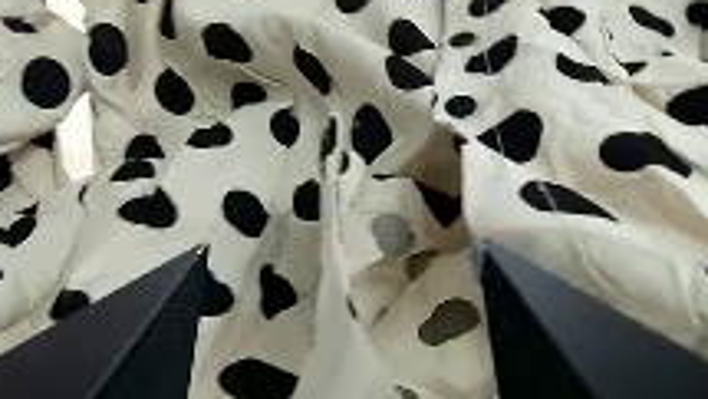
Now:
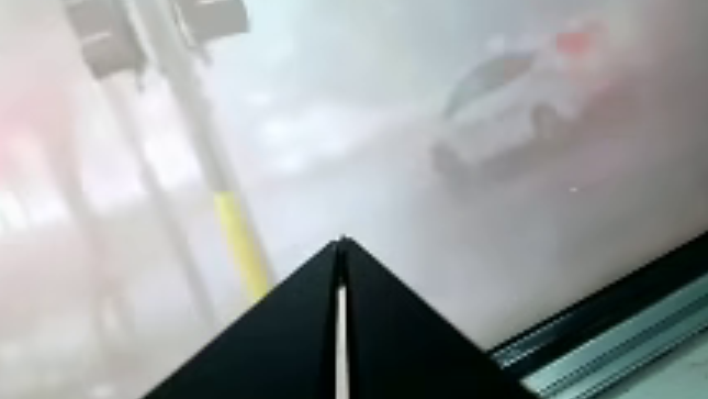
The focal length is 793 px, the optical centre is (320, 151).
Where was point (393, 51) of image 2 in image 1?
out of view
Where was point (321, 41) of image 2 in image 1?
out of view
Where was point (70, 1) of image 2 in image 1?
out of view
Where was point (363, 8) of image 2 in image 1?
out of view
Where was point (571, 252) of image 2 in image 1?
out of view
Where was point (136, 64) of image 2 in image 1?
out of view
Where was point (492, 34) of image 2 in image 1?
out of view
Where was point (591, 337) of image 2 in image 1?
out of view
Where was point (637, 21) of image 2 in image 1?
out of view
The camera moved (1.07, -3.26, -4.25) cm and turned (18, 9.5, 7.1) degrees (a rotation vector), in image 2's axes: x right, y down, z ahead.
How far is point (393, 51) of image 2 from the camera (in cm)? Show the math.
In image 1: out of view, so can't triangulate
Depth by eye ≈ 55.7 cm
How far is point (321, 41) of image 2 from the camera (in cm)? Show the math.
In image 1: out of view, so can't triangulate
Depth by eye ≈ 54.3 cm
